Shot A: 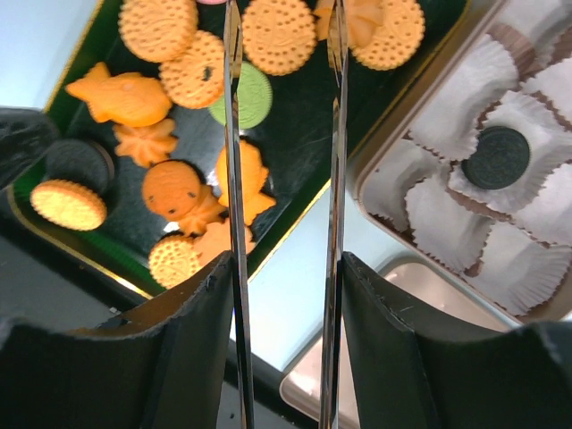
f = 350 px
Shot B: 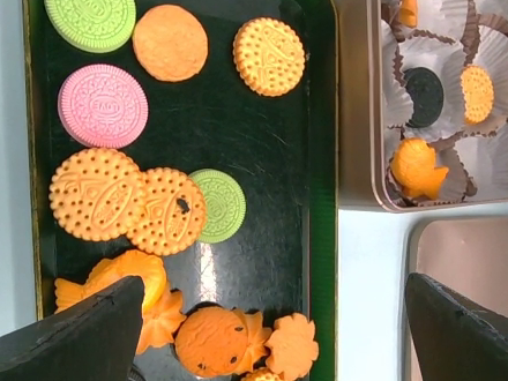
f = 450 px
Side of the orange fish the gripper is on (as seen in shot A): right
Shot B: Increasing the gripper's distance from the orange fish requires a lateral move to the left.
